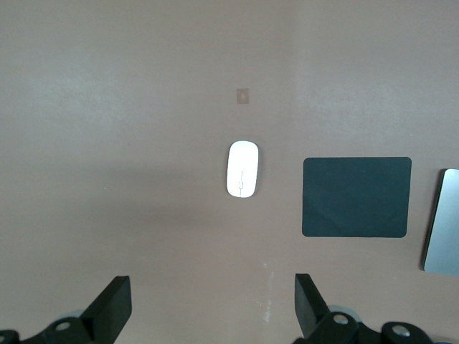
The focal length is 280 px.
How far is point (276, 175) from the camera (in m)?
0.559
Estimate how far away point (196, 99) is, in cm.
55.0
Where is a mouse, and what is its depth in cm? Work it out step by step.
Position in the image: (242, 159)
Endpoints: (240, 197), (244, 141)
Span in pixels = √((244 − 240)² + (197 − 141)²) = 56 px
Real span ≈ 11.3 cm
Depth = focal length × real span ÷ span in pixels = 280 × 11.3 ÷ 56 = 56.5 cm
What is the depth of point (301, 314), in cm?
13.2
